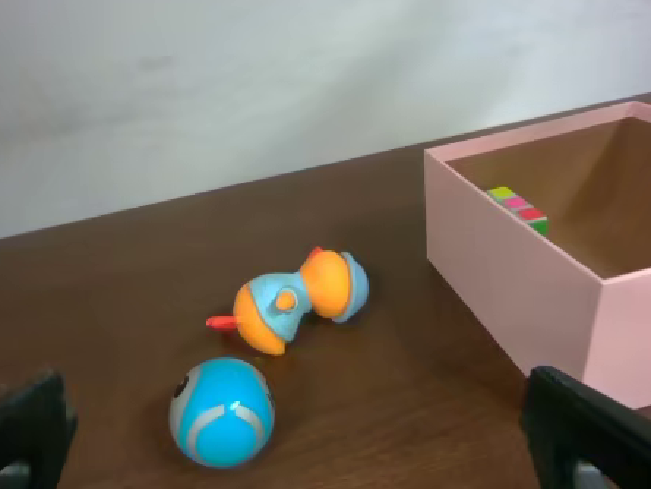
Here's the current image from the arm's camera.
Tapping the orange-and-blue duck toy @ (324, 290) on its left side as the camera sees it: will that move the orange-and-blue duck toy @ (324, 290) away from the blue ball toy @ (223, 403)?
Yes.
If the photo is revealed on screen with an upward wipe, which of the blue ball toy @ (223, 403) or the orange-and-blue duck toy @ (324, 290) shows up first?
The blue ball toy.
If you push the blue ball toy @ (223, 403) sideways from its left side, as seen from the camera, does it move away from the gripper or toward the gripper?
Toward the gripper.
